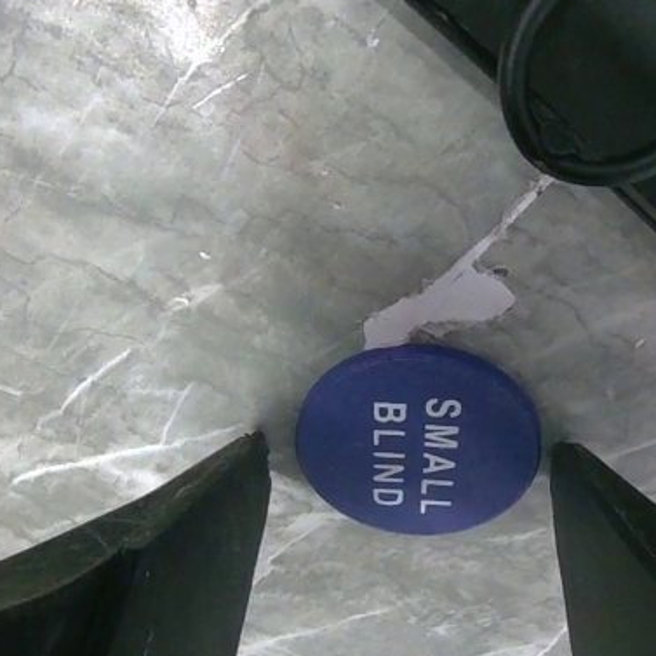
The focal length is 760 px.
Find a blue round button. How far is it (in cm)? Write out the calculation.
Pixel: (418, 421)
Opposite edges: (296, 439), (540, 439)
Span in the image = 540 - 296 = 244 px
Actual span ≈ 4.7 cm
Depth = focal length * actual span / span in the image = 760 * 4.7 / 244 = 14.6 cm
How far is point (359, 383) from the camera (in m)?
0.138
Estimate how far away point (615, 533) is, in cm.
9.5
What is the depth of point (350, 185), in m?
0.119
